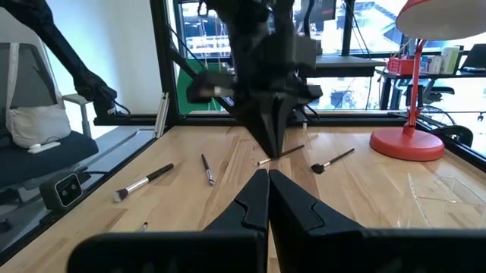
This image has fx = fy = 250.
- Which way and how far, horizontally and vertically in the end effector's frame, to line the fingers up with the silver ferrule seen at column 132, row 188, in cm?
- Left 21.6 centimetres, then down 18.4 centimetres
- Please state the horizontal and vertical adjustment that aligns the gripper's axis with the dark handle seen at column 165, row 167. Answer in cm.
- Left 18.0 centimetres, then down 18.2 centimetres
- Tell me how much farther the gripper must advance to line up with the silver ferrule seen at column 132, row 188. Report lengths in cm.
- About 27.9 centimetres
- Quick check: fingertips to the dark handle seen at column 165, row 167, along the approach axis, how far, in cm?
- About 35.4 centimetres
